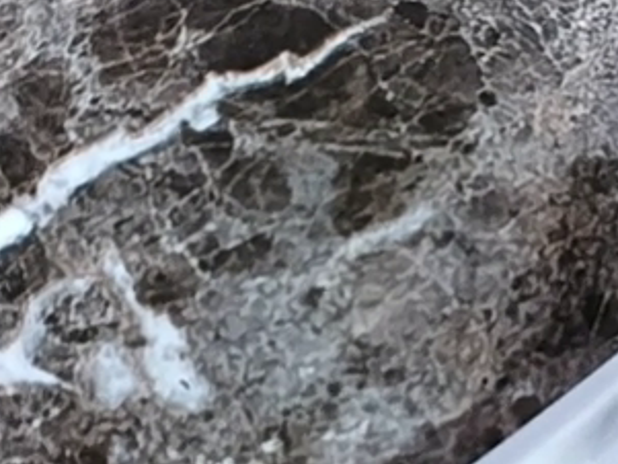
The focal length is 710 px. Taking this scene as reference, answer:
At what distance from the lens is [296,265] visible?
4.39 inches

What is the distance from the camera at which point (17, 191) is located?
104mm

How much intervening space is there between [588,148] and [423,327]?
48 mm

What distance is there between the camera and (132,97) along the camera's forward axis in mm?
110

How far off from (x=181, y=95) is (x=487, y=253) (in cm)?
5.8

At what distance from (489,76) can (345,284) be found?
0.047 meters

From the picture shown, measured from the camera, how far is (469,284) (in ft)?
0.384

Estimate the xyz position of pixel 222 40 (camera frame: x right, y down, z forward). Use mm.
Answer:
(-15, -32, 114)

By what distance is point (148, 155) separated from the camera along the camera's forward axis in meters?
0.109

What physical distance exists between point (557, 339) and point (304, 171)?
0.054m

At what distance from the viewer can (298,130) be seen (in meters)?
0.115

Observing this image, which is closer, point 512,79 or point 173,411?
point 173,411

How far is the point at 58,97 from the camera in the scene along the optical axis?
107 millimetres

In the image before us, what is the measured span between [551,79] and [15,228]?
0.323 feet

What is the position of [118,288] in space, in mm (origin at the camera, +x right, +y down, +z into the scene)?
(-29, 8, 105)

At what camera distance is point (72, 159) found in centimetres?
10.7

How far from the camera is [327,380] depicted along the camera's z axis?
4.32 inches

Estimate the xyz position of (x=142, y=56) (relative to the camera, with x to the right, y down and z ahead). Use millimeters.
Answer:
(-28, -28, 111)

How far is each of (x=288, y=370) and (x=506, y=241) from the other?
0.144 ft
